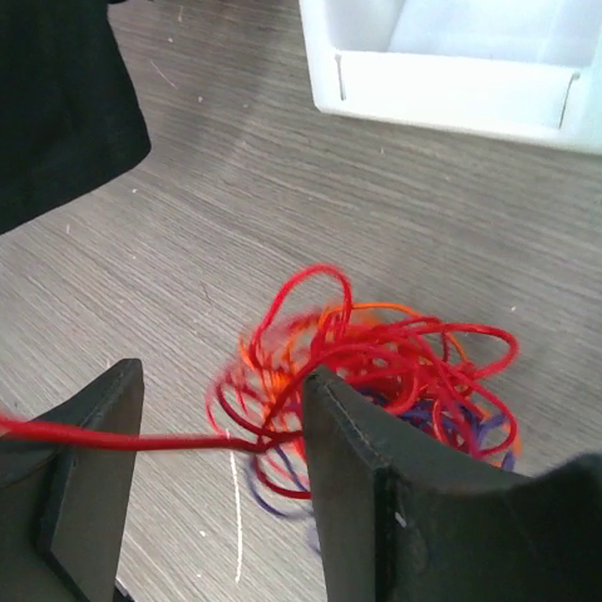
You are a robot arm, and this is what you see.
Q: If someone looks at a mirrored copy of this photo, which side, right or left, should they search for the white bin @ x=507, y=69?
A: left
Q: To drag the white bin @ x=507, y=69 away from the centre of the photo, which way should it be pulled, right or left?
A: right
